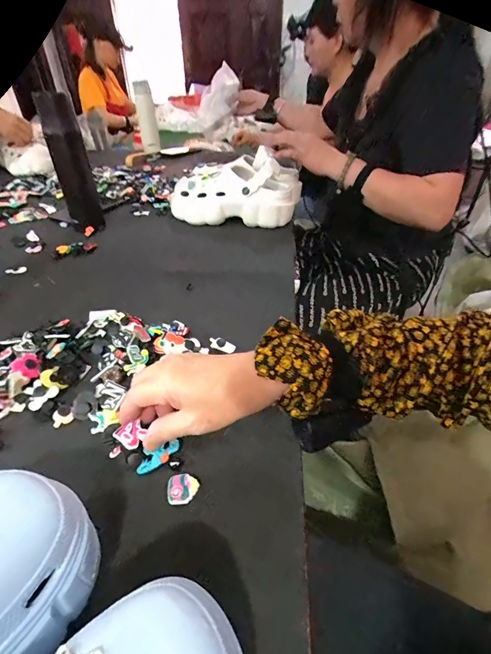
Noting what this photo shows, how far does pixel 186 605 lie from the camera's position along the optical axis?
0.517 ft

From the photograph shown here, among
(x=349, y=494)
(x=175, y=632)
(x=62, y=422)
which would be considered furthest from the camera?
(x=349, y=494)

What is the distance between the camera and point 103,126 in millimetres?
1418

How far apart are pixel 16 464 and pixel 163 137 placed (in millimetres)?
2722

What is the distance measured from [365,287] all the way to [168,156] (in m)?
0.912

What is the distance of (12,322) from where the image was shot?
45.0cm

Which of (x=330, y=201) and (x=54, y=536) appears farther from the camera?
(x=330, y=201)

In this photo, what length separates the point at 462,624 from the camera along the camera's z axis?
1.173ft

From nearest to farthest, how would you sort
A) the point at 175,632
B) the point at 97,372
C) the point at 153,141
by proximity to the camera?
the point at 175,632 < the point at 97,372 < the point at 153,141

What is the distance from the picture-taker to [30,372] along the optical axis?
1.189 ft

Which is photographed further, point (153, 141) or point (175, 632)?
point (153, 141)

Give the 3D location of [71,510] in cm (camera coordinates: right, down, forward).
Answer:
(-10.3, 10.9, 20.0)

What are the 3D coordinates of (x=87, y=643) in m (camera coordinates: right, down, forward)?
(-0.067, 0.134, 0.142)

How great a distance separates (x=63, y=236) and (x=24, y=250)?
8.2cm

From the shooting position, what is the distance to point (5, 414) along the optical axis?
13.30 inches

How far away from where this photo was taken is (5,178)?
111.6cm

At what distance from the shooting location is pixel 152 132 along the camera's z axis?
1308 millimetres

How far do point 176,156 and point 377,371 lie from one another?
127.9 centimetres

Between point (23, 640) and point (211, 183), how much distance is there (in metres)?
0.707

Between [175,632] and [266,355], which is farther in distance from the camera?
[266,355]

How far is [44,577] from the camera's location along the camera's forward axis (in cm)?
17.7

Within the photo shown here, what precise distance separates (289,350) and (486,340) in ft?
0.523

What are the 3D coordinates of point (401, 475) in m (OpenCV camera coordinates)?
(0.291, 0.277, 0.627)
